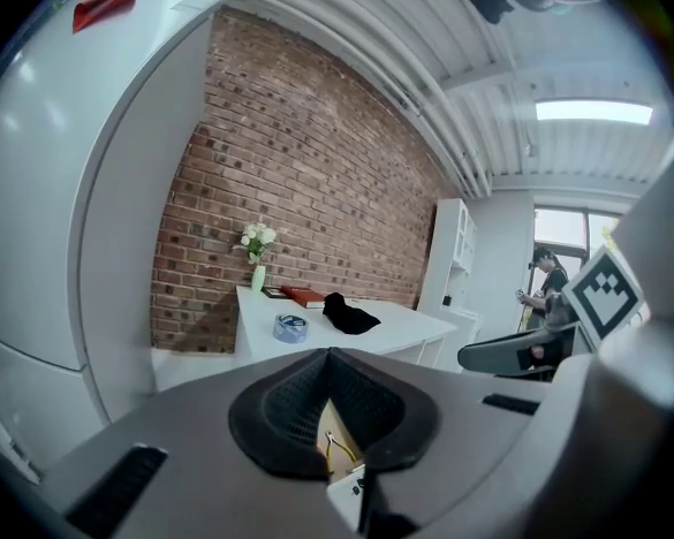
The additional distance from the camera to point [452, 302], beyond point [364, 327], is 1.63 m.
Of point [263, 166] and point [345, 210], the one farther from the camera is point [345, 210].
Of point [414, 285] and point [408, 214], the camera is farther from point [414, 285].
